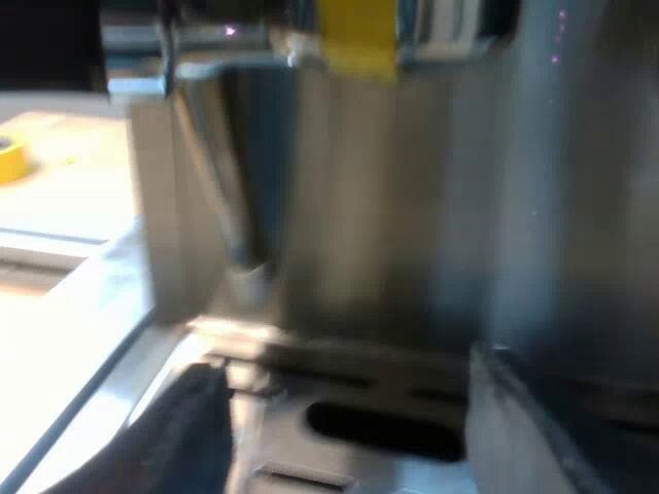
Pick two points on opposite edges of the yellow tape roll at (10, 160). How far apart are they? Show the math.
True size ≈ 3.0 cm
Edge pixels: (15, 142), (15, 180)
Size in the image = 180 − 142 = 38 px
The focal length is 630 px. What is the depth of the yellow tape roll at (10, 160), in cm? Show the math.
Distance from the camera = focal length × true size ÷ size in the image = 630 × 3.0 ÷ 38 = 49.7 cm
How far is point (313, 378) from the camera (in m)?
0.232
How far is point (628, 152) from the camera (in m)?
0.198
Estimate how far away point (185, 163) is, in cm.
23.9
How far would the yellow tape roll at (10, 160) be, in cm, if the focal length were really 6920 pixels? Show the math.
Distance from the camera = focal length × true size ÷ size in the image = 6920 × 3.0 ÷ 38 = 546.3 cm
